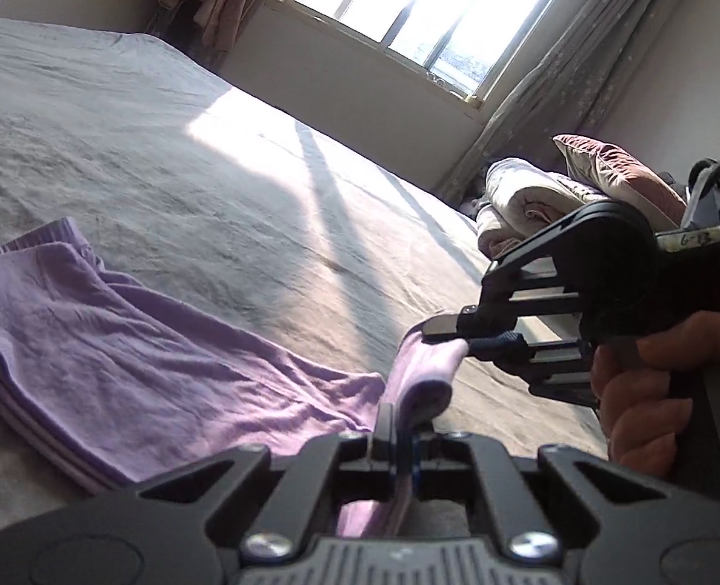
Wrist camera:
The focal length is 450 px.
sensor-to-point at (x=295, y=36) distance - 2.34 meters
the point at (x=663, y=3) depth estimate - 1.97 meters
the point at (x=366, y=18) distance from viewpoint - 2.42 meters
